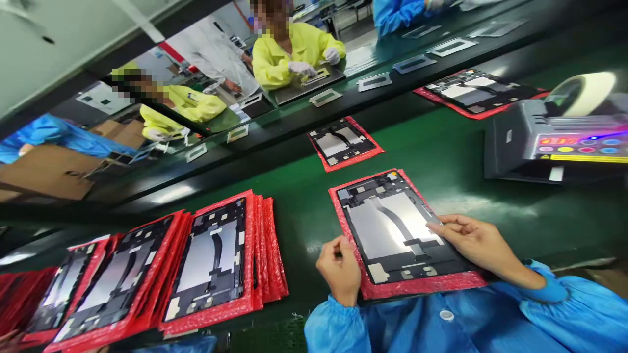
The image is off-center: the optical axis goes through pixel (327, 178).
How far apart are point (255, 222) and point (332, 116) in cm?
57.6

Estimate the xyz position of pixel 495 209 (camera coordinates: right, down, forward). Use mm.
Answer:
(322, 80, 295)

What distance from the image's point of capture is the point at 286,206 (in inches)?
17.28

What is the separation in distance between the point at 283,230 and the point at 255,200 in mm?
127

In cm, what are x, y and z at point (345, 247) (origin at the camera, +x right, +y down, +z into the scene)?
(3.2, 17.2, 28.6)

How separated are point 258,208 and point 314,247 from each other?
0.189 m

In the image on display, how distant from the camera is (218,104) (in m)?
0.975

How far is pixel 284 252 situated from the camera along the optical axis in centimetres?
38.4

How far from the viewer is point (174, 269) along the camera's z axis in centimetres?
33.6

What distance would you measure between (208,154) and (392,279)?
3.806 ft

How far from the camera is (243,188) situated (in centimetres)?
53.8

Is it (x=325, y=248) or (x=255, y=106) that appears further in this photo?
(x=255, y=106)

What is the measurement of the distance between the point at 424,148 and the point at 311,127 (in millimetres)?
431

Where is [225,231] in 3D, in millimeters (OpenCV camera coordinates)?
(-228, 159, 341)

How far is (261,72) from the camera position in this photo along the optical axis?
2.700 feet

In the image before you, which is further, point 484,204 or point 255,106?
point 255,106

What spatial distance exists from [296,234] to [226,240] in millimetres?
152

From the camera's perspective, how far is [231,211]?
1.242 feet

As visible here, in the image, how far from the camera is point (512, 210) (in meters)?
0.287

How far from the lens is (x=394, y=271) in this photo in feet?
0.852
